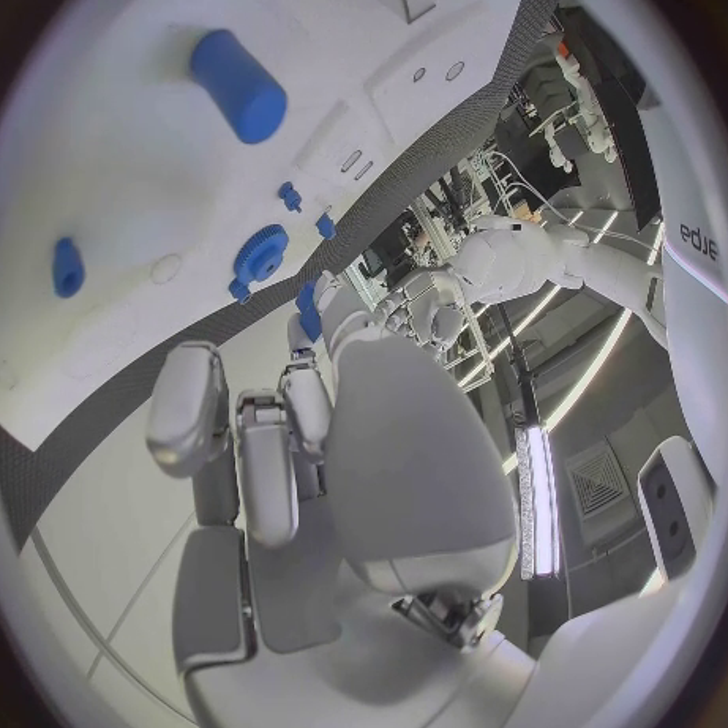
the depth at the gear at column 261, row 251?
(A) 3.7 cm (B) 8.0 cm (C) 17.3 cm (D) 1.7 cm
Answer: C
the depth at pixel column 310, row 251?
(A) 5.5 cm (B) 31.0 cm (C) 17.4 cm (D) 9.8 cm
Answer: B
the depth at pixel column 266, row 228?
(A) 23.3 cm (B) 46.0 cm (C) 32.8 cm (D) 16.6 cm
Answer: D
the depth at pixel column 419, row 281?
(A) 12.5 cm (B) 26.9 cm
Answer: B
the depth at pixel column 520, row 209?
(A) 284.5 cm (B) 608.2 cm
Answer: A
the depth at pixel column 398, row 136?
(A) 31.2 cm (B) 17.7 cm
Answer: B
